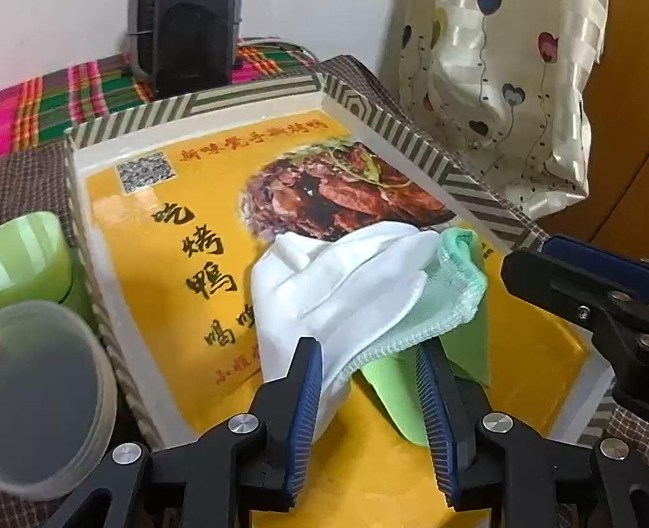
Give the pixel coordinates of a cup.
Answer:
(25, 260)

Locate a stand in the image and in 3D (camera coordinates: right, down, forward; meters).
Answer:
[142, 18], at (-0.183, -0.232, 0.295)

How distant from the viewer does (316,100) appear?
0.334 meters

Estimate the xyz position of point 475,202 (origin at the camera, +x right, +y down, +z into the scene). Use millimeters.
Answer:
(102, -42, 250)

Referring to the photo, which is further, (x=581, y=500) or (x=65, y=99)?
(x=65, y=99)

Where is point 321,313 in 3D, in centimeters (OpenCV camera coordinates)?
(-0.1, 1.8, 14.5)

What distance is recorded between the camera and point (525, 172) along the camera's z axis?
1.754ft

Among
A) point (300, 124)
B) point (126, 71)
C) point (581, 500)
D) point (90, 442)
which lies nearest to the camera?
point (581, 500)

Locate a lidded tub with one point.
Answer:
(30, 375)

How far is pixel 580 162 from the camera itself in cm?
42.6

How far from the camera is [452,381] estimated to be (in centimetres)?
9.4

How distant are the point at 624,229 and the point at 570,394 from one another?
825 mm

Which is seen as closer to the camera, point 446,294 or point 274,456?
point 274,456

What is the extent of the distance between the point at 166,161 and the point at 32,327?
0.177 metres

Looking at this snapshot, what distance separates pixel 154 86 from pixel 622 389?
390mm

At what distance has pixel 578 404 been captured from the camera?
0.178 m

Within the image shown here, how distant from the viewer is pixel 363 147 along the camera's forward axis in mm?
310

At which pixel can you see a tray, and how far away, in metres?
(501, 221), 0.238 metres

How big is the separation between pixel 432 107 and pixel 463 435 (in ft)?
2.173

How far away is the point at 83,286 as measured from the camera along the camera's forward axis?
15.1cm

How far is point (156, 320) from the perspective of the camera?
0.593 feet
